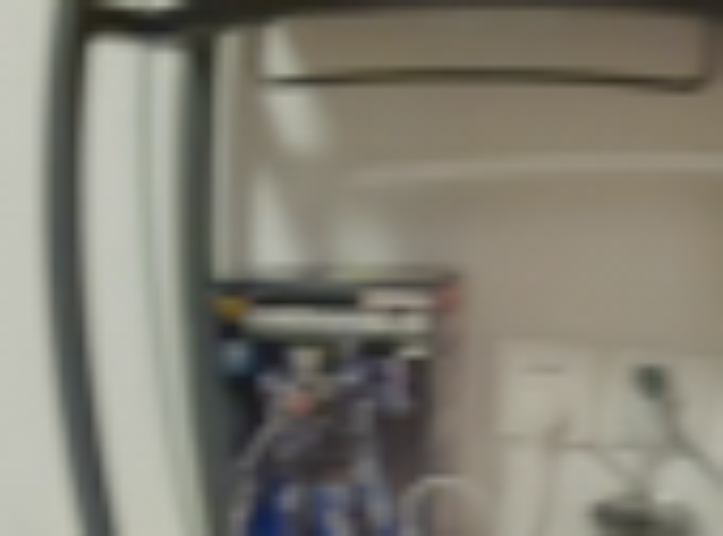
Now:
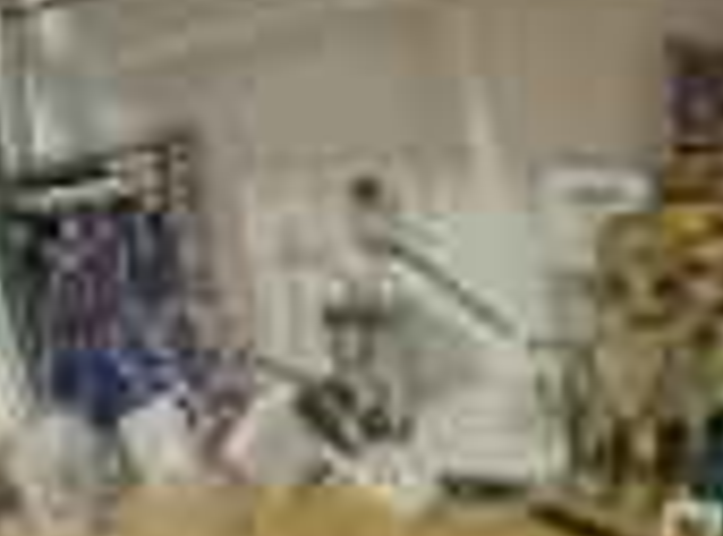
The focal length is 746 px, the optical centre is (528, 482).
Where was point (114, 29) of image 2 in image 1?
[385, 134]
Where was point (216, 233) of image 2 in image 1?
[469, 402]
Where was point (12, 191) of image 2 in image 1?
[229, 298]
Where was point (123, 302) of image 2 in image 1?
[354, 459]
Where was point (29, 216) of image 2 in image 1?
[249, 334]
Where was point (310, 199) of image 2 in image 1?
[587, 382]
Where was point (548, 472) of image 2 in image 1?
out of view
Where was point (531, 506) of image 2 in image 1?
out of view
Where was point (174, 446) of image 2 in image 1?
out of view
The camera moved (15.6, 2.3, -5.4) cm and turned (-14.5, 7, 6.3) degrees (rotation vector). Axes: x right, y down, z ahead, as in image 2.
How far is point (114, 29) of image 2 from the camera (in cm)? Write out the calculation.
Match in image 1: (385, 134)
Lens distortion: too large to triangulate
Estimated depth ≈ 50.8 cm
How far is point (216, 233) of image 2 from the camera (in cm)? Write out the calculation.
Match in image 1: (469, 402)
Lens distortion: too large to triangulate
Estimated depth ≈ 63.8 cm
